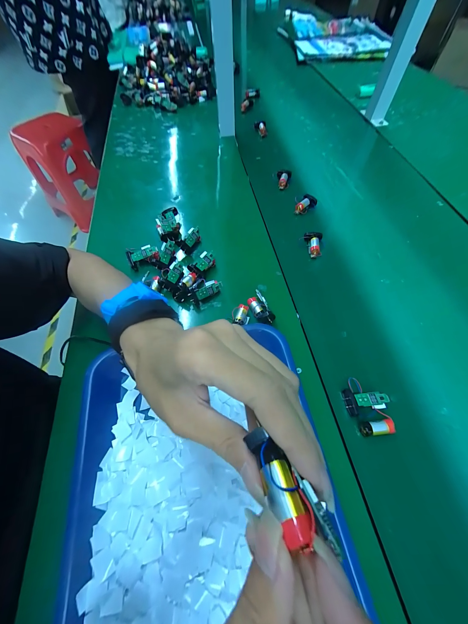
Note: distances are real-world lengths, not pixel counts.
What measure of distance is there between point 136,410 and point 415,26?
0.952 meters

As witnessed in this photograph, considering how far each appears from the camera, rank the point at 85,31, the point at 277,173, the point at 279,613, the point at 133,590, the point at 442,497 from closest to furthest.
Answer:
the point at 279,613 < the point at 133,590 < the point at 442,497 < the point at 277,173 < the point at 85,31

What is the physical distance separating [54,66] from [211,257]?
1.183 meters

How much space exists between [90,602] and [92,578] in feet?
0.045

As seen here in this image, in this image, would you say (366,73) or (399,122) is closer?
(399,122)

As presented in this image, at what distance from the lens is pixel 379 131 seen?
0.659 metres

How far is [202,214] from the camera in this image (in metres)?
0.528

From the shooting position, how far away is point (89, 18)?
0.861 meters

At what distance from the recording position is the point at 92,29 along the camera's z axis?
869mm

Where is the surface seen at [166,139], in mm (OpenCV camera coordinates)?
(-183, -469, 632)

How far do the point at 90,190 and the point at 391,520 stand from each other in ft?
7.689

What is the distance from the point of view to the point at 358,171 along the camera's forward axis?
22.32 inches

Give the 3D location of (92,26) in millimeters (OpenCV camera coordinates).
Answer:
(-533, -1075, 876)

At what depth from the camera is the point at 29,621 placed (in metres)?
0.206

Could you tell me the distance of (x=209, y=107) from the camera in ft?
2.465

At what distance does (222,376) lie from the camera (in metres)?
0.108

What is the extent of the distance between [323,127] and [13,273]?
0.831 meters

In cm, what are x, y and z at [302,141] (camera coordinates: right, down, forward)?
(18.6, -46.0, 62.9)

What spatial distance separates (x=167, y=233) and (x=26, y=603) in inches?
18.21

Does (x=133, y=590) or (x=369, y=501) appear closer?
(x=133, y=590)

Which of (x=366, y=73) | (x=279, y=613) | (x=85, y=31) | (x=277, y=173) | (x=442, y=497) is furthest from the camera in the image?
(x=366, y=73)

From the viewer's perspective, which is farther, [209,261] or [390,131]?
[390,131]

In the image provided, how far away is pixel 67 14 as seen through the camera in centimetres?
80.0
